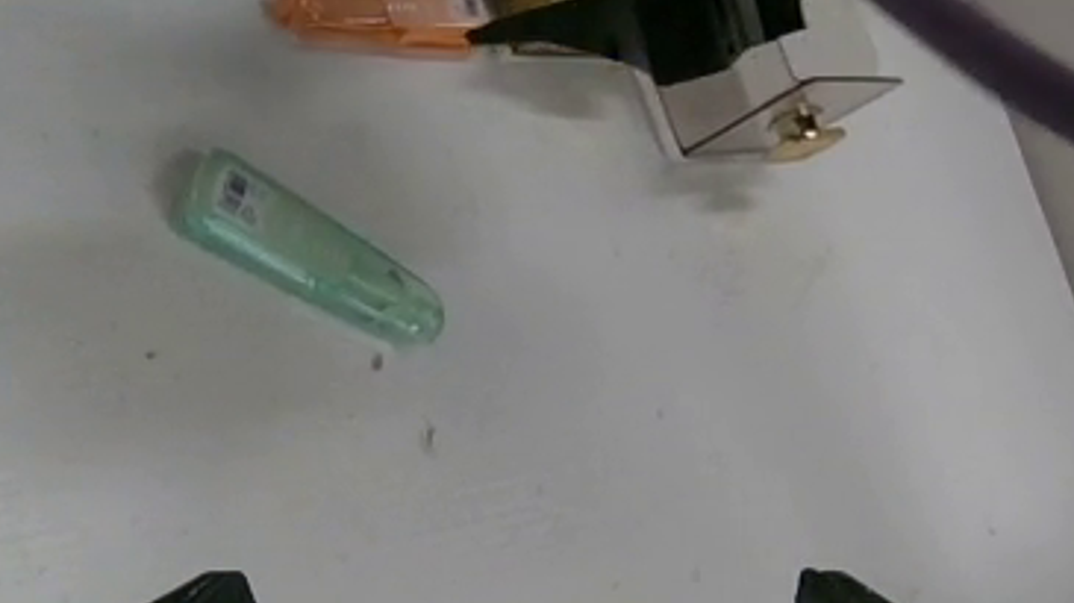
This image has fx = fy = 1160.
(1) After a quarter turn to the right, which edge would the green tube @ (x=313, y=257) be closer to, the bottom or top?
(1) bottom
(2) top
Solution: 2
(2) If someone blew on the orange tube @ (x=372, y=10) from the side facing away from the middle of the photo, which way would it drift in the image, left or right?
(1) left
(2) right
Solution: 2
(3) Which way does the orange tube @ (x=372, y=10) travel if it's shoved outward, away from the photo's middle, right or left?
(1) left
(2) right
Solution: 1
